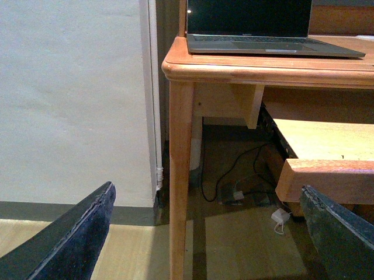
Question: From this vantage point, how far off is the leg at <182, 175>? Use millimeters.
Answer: 451 millimeters

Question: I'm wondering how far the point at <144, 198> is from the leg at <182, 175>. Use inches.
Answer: 19.4 inches

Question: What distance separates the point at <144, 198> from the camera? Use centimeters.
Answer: 89.6 centimeters

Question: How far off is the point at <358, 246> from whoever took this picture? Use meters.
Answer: 0.071 meters

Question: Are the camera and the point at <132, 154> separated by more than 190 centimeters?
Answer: No

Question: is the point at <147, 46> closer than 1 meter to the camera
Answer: Yes

